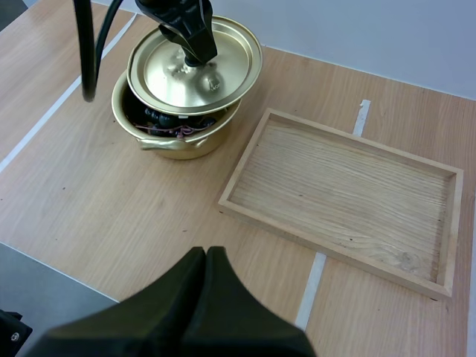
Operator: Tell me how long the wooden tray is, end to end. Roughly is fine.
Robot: 10 in
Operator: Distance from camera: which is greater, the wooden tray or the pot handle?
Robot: The wooden tray
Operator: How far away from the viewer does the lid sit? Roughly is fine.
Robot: 13 in
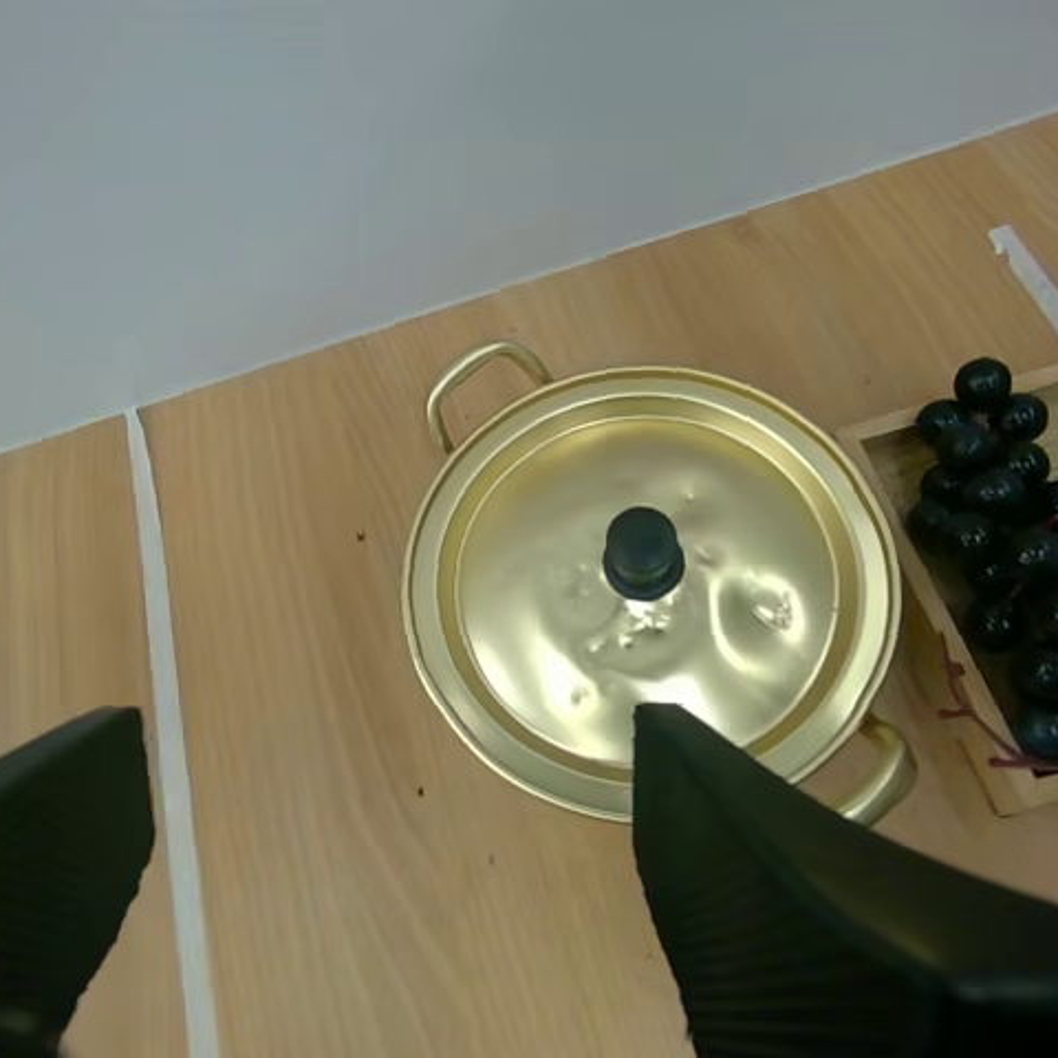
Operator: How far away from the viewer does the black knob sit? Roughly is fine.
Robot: 11 in
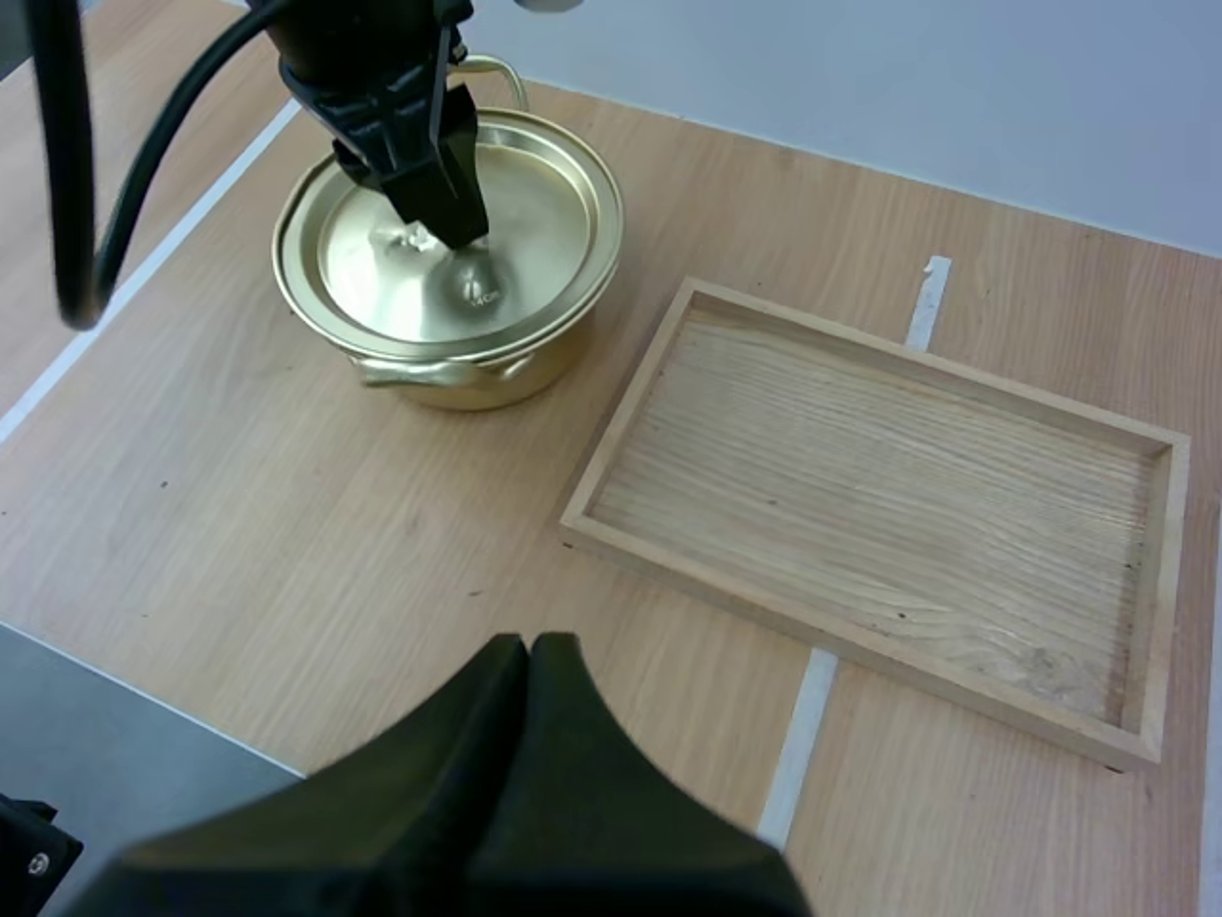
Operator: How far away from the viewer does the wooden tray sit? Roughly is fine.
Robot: 14 in
